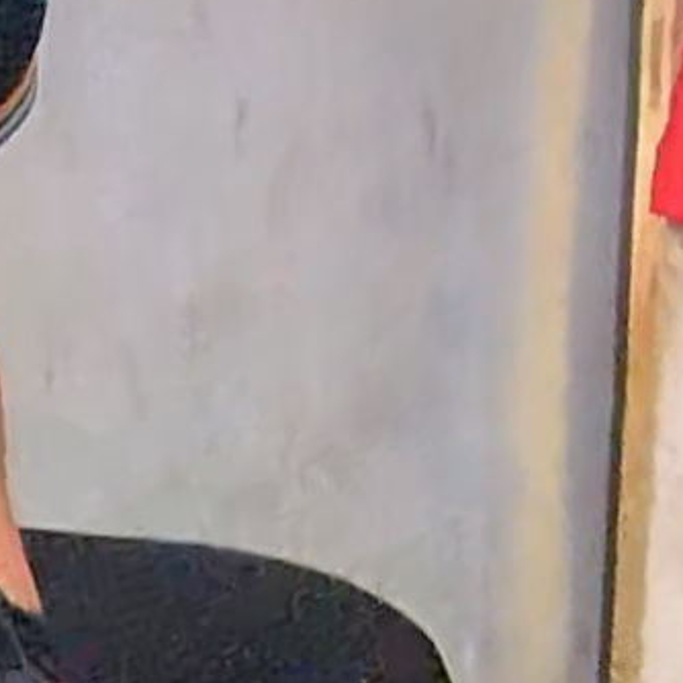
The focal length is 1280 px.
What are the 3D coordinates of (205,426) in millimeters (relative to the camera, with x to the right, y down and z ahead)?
(-119, 75, 1132)

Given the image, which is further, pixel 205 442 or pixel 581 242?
pixel 581 242

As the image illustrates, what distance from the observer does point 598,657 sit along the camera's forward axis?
1.305 m

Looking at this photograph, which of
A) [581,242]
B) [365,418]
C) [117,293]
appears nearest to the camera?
[117,293]

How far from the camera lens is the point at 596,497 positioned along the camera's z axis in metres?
1.306

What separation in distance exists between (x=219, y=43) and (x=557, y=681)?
726 millimetres

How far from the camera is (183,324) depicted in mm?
1069

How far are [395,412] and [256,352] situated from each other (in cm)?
16.0

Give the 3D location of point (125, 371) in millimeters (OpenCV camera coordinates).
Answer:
(-181, 26, 1093)

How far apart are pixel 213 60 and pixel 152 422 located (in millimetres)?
305

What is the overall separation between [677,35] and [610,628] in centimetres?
59.7

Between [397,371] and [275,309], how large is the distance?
15.3 cm

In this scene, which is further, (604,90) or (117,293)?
(604,90)

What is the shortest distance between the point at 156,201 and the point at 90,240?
0.069 metres

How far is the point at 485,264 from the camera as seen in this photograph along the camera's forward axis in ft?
4.412

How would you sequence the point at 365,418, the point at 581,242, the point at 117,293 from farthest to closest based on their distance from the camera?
1. the point at 581,242
2. the point at 365,418
3. the point at 117,293

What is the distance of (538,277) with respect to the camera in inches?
53.46

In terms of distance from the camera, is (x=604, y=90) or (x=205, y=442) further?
(x=604, y=90)

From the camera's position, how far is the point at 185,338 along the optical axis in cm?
107.3

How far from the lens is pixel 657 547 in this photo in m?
1.275

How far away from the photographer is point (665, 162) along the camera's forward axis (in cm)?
125.2

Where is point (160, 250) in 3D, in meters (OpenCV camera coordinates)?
(-0.146, -0.073, 1.059)

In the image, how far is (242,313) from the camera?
112.2 centimetres
